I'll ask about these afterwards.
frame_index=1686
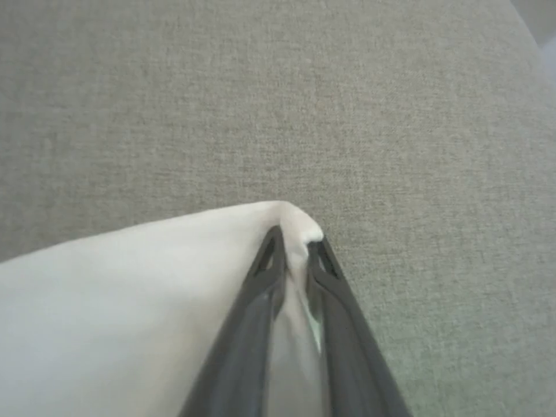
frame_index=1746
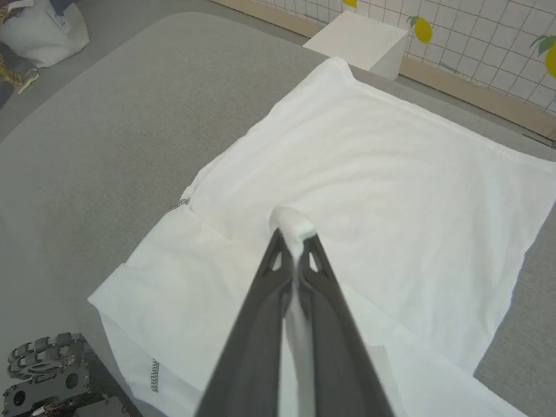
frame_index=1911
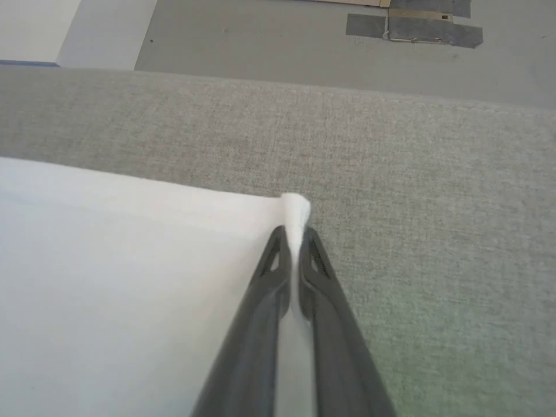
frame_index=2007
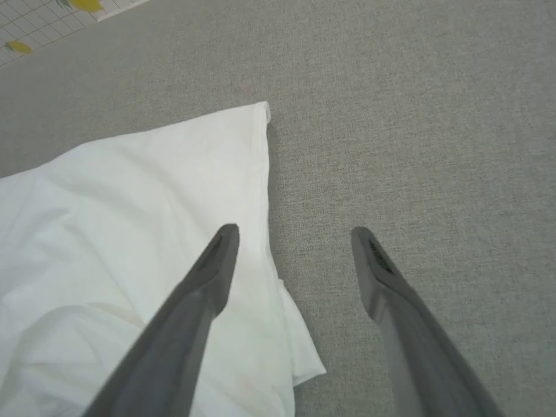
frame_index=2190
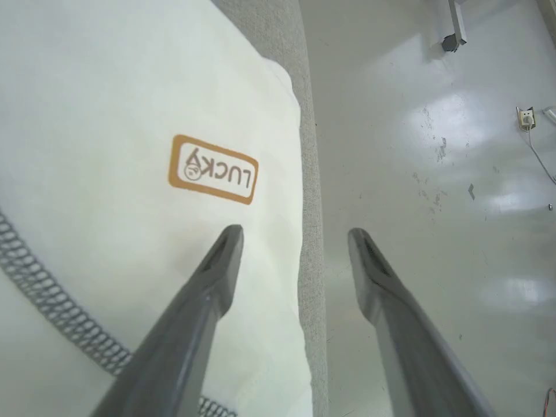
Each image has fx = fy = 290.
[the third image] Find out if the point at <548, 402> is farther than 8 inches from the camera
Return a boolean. False
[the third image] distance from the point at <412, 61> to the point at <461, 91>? About 4.1 inches
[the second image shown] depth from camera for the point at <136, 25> About 53.1 inches
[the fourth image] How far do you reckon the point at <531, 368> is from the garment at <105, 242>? About 10.9 inches
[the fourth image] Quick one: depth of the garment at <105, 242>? About 8.6 inches
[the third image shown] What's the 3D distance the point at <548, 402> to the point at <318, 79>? About 21.1 inches
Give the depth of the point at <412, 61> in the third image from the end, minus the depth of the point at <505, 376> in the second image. 11.5 inches
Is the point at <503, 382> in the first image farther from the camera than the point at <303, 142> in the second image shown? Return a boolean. False
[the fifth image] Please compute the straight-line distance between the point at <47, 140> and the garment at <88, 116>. About 0.5 inches
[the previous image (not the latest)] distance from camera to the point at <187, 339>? About 2.6 inches
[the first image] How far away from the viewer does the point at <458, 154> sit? About 4.8 inches
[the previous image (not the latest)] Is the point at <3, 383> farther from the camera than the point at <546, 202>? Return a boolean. True
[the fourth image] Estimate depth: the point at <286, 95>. About 8.8 inches
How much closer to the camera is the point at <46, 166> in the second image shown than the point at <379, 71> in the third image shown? 3.6 inches
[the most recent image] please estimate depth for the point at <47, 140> About 3.1 inches
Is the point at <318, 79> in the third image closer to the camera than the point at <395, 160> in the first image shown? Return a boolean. False
